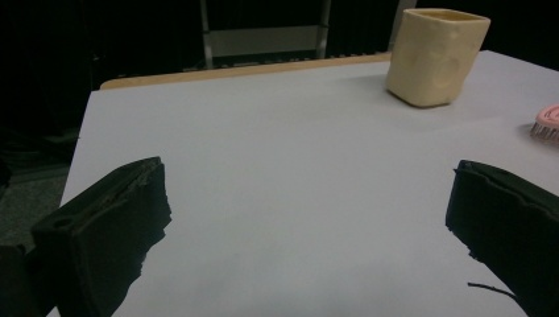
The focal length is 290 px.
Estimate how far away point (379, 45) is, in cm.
246.2
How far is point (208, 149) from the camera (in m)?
0.288
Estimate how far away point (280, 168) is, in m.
0.270
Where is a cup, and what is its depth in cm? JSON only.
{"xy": [441, 33], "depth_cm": 33.1}
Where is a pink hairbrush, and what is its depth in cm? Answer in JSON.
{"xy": [543, 131], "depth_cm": 34.1}
